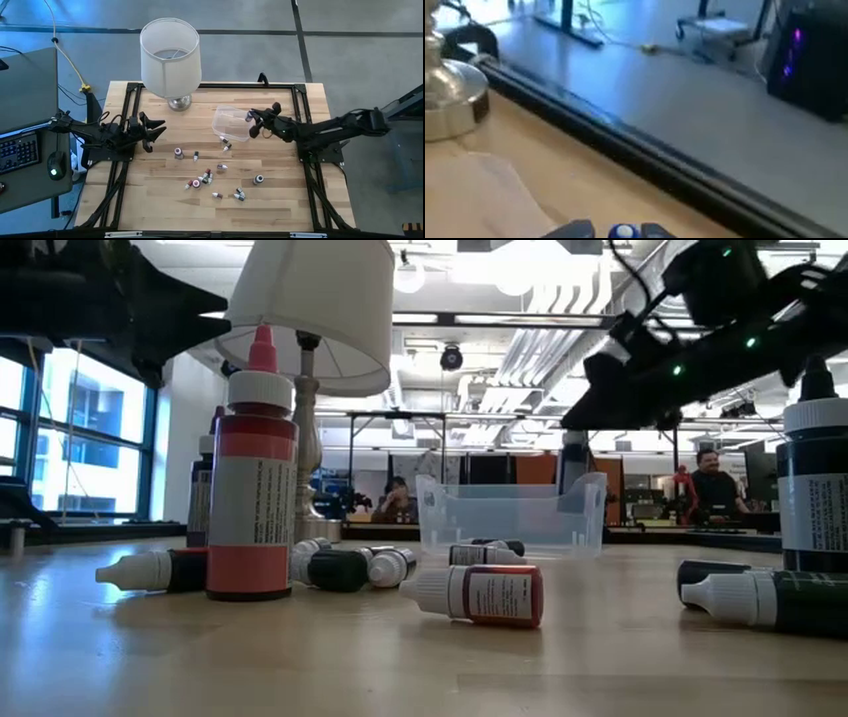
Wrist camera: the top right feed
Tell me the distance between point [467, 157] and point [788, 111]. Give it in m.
2.58
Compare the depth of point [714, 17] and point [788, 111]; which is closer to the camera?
point [788, 111]
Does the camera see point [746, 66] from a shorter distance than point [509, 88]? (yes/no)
no
